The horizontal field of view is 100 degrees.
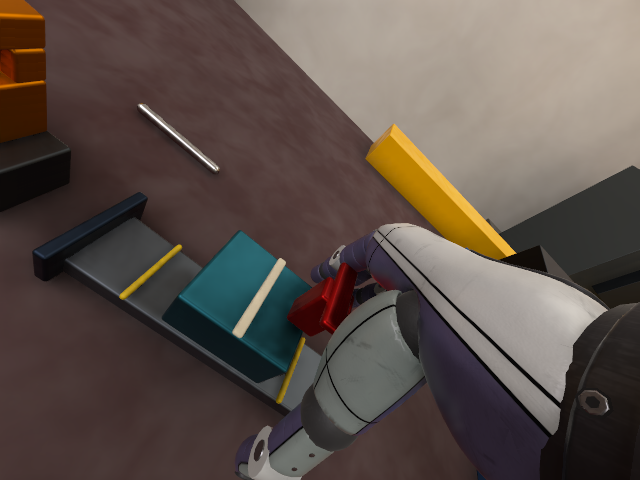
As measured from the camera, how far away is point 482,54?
141.9 cm

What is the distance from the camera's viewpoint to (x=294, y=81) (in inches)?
21.62

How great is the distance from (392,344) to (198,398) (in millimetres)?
156

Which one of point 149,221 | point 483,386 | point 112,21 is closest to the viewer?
point 483,386

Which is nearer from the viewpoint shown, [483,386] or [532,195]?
[483,386]

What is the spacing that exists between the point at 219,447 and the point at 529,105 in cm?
199.2

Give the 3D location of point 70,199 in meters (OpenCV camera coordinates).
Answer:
(-0.173, -0.028, 0.187)

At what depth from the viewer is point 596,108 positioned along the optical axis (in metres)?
1.41

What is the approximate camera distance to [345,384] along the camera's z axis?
8.1 cm

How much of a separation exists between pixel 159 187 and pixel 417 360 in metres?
0.24

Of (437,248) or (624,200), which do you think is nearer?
(437,248)

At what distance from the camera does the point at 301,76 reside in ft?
1.93

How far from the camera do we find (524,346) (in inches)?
1.97

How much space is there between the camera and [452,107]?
1.59 meters

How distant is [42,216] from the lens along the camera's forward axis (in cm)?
17.2

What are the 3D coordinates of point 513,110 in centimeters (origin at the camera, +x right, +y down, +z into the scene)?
(108.9, -72.9, 151.8)

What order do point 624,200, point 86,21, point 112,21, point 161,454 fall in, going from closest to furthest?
point 161,454 → point 86,21 → point 112,21 → point 624,200

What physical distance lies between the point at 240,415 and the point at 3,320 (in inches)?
5.54

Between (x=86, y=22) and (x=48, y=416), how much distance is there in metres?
0.36

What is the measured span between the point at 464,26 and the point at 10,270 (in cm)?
188.6

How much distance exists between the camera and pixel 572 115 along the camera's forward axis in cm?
145.7

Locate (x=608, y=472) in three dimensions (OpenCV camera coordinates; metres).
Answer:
(0.036, 0.029, 0.034)
